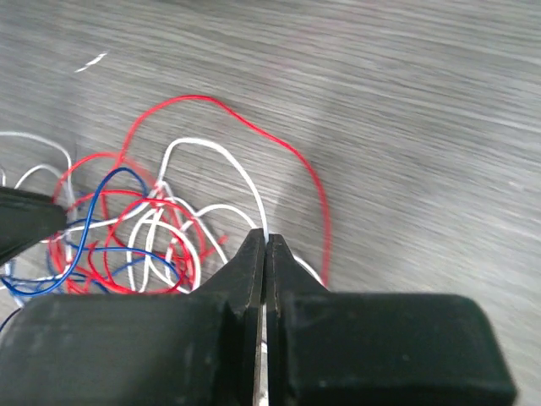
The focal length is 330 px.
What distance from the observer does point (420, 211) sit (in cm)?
15.8

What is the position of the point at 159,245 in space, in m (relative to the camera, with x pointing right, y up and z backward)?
(-0.069, -0.027, -0.203)

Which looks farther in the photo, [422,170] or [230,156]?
[230,156]

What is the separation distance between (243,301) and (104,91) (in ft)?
0.59

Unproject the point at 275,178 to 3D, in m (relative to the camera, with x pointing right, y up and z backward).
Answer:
(0.002, 0.012, -0.175)

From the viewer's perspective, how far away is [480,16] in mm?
139

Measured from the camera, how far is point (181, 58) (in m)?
0.18

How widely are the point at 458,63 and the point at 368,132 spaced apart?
0.154 feet

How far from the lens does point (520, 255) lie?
0.15 meters

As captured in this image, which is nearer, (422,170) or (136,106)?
(422,170)

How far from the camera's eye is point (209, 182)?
0.19m

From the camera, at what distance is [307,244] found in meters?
0.18

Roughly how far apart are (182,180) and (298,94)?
82 mm

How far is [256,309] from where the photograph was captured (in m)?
0.07

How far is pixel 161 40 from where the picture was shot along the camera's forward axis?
181mm

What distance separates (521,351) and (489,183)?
0.268ft

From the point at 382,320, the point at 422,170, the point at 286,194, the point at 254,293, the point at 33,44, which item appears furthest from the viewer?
the point at 33,44

